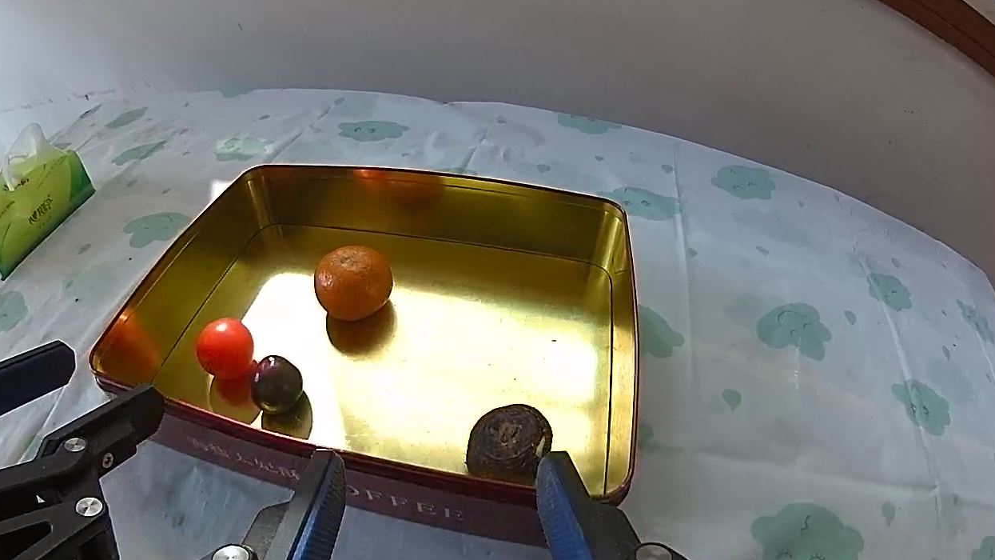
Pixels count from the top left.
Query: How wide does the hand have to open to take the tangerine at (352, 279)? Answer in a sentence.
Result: The breadth of the tangerine at (352, 279) is about 41 mm.
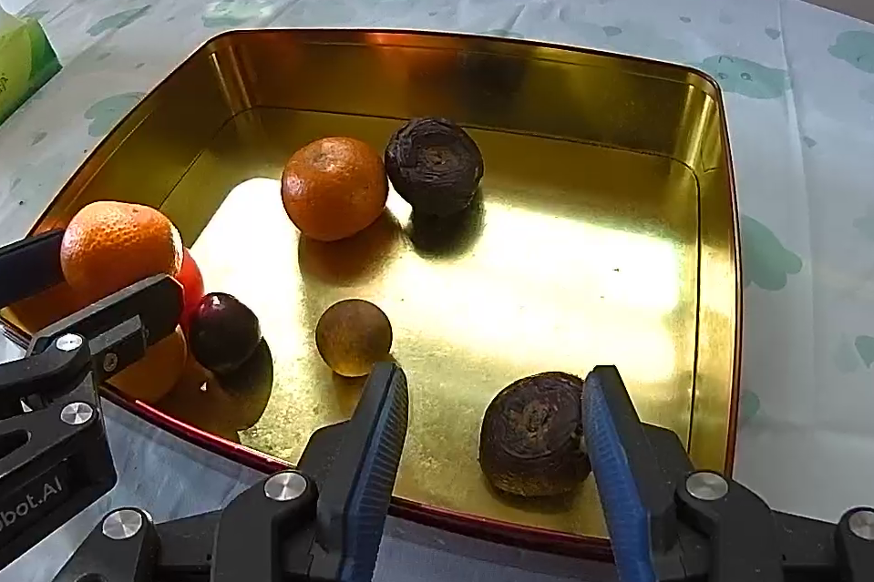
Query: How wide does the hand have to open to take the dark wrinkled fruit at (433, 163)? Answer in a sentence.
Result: The breadth of the dark wrinkled fruit at (433, 163) is about 39 mm.
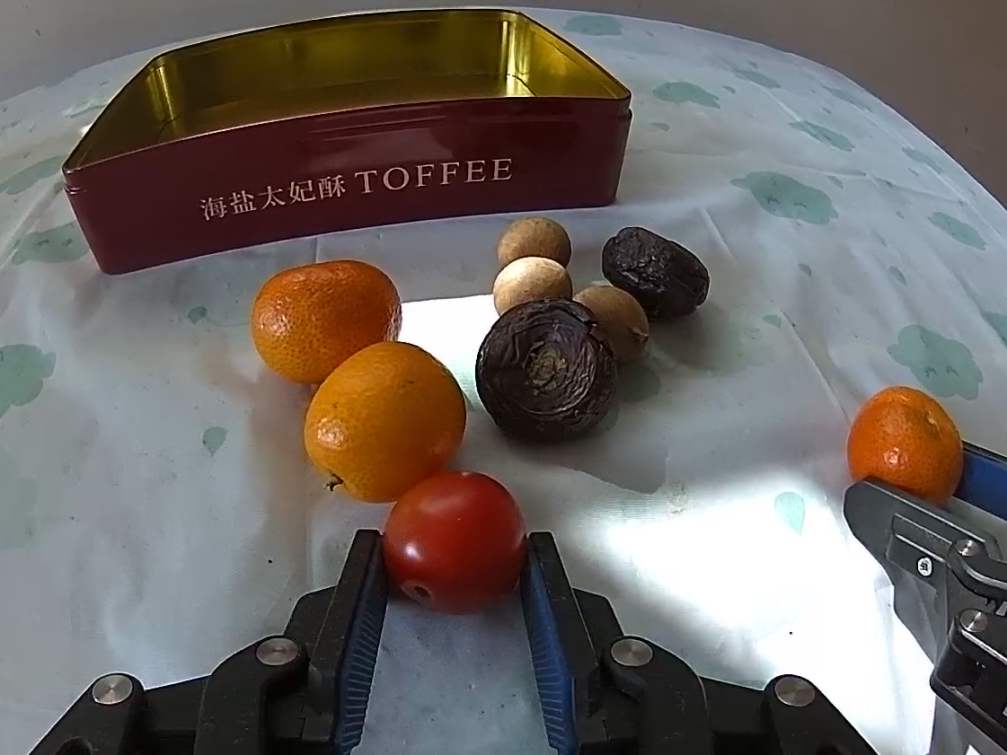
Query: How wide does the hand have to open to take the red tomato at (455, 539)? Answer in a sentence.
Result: The breadth of the red tomato at (455, 539) is about 29 mm.
